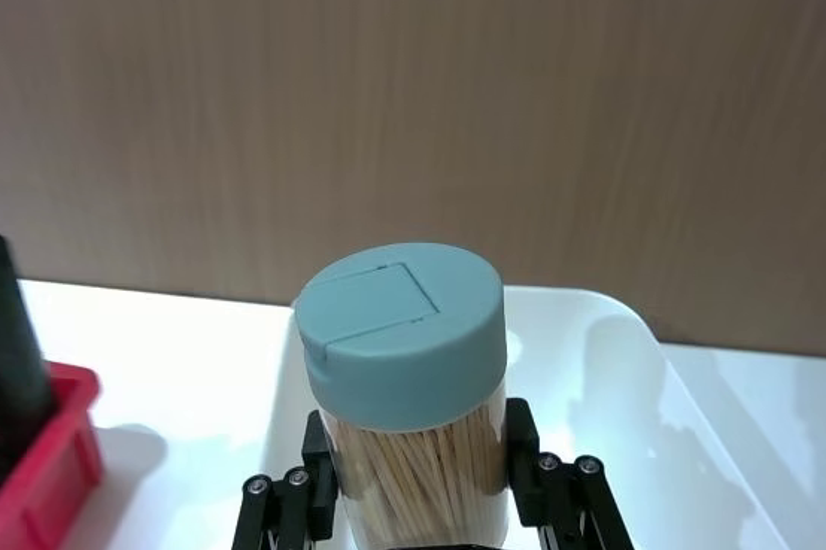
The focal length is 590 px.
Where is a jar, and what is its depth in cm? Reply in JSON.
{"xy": [400, 324], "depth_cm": 11.4}
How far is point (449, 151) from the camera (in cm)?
40.4
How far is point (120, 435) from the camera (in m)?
0.373
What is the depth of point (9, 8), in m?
0.382
